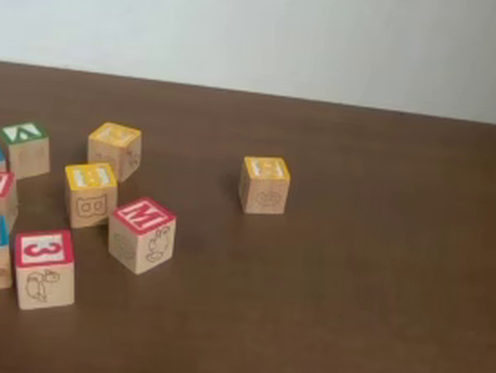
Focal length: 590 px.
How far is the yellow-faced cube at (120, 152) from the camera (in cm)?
46.0
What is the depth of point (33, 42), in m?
0.607
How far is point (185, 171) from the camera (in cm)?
47.4
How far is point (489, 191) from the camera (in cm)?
50.7
